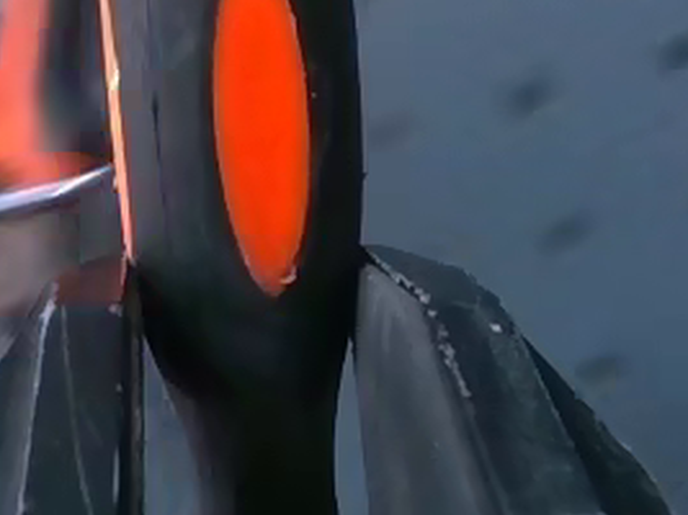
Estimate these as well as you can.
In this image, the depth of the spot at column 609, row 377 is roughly 20 centimetres.
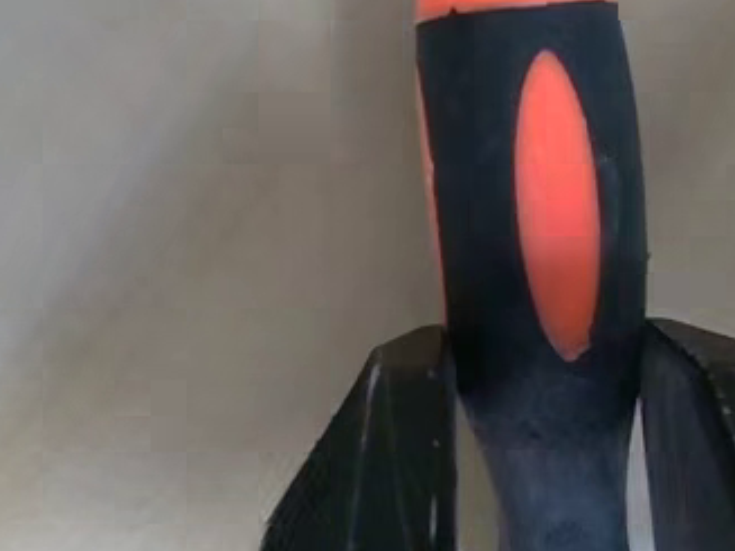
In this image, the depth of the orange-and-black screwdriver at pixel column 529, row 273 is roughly 9 centimetres.
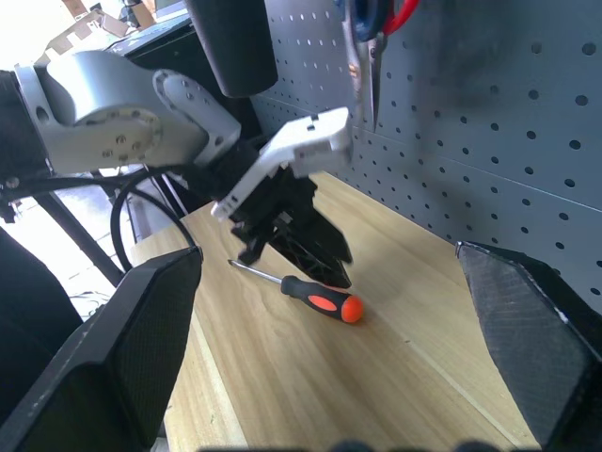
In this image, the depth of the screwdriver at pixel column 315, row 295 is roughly 32 centimetres.
